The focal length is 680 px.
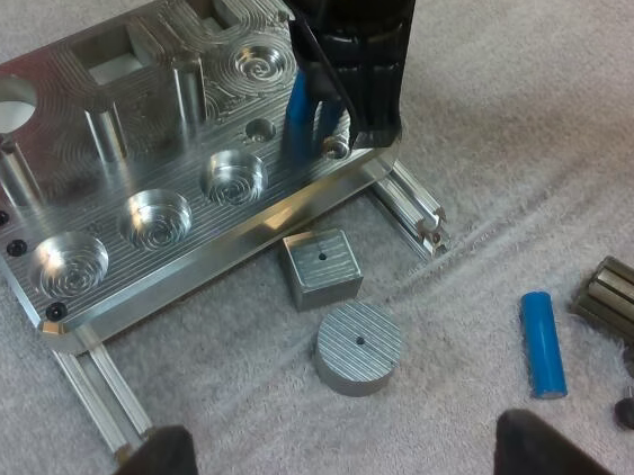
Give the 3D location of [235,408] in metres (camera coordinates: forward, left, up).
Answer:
(0.395, 0.047, -0.099)

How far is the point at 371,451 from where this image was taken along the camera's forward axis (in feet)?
1.27

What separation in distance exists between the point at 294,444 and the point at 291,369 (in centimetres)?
4.4

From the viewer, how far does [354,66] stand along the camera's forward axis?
30.4cm

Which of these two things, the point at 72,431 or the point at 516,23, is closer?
the point at 72,431

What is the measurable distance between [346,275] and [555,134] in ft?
0.71

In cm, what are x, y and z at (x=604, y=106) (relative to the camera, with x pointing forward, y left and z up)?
(53.6, -22.3, 10.2)

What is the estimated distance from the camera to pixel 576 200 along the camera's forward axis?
19.24 inches

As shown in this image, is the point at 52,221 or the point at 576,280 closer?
the point at 52,221

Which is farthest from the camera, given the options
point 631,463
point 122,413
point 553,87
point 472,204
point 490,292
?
point 553,87

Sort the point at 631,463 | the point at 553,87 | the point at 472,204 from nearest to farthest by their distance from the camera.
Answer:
the point at 631,463 < the point at 472,204 < the point at 553,87

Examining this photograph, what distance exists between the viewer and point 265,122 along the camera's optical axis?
1.414ft

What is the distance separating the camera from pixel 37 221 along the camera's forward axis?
0.38m

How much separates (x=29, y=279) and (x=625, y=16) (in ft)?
1.69

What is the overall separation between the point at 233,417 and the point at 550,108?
13.15 inches

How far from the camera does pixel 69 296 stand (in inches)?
14.30

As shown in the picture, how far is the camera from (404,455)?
1.277ft

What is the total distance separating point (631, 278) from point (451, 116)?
179 mm

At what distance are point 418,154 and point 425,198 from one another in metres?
0.06

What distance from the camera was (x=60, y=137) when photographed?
412 mm

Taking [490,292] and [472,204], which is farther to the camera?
[472,204]

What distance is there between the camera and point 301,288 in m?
0.41

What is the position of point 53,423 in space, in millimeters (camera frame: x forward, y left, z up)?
(384, 147, -104)
